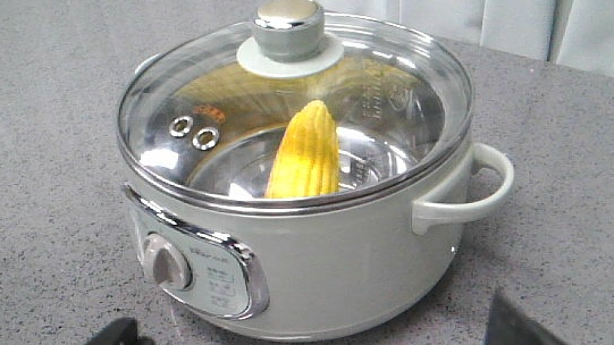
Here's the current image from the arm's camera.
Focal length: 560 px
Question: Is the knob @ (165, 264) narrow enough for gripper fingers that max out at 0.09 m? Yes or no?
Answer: Yes.

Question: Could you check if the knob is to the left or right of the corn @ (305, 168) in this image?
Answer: left

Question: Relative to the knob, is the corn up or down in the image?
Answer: up

